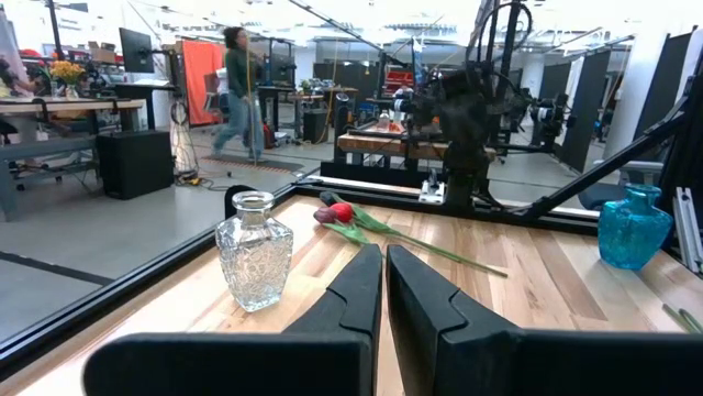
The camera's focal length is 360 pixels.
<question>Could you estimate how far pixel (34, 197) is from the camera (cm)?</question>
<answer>312</answer>
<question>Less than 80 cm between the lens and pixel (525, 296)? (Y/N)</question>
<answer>Y.</answer>
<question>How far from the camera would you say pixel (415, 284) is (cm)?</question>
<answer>8</answer>
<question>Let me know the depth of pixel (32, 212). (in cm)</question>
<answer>282</answer>
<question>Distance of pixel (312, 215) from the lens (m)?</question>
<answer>0.71</answer>
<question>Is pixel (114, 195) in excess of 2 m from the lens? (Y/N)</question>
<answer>Y.</answer>
